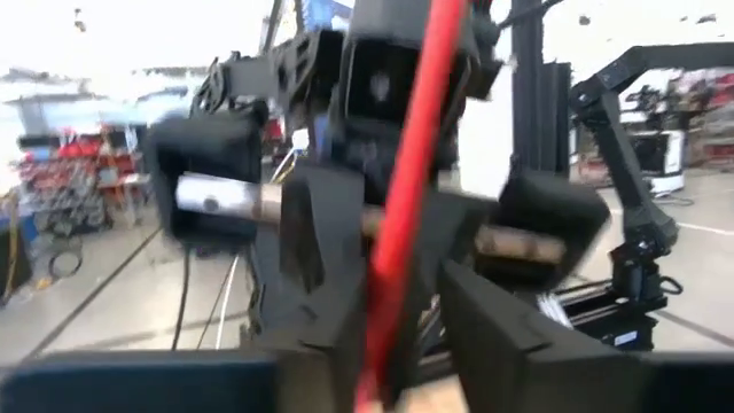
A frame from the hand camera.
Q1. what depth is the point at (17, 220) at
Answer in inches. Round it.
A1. I'd estimate 143 inches.

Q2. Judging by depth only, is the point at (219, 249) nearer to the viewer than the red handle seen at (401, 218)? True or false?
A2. false

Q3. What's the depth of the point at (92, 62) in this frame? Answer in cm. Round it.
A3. Depth: 405 centimetres.

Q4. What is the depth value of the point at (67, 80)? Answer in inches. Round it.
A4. Roughly 162 inches.

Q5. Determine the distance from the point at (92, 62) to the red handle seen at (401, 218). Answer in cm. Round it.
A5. Straight line: 526 centimetres.

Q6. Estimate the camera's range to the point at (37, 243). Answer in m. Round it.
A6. Depth: 4.24 metres.

